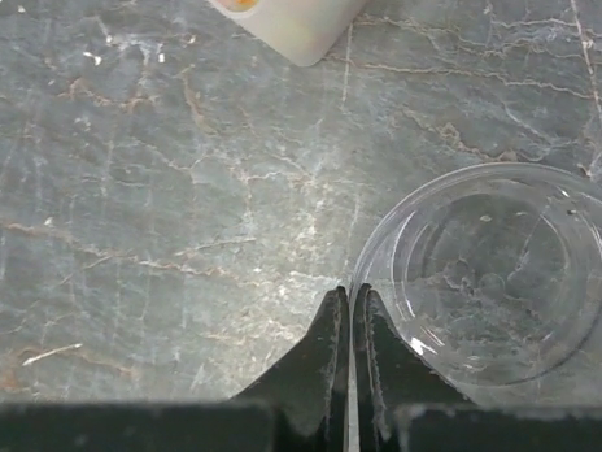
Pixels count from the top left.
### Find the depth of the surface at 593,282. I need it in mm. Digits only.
182

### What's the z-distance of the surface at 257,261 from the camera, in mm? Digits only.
226

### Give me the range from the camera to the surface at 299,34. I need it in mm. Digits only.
192

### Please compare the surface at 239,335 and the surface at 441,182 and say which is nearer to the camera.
surface at 441,182

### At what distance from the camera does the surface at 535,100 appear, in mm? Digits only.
188

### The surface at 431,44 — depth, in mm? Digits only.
201

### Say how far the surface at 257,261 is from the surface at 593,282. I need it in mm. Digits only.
125

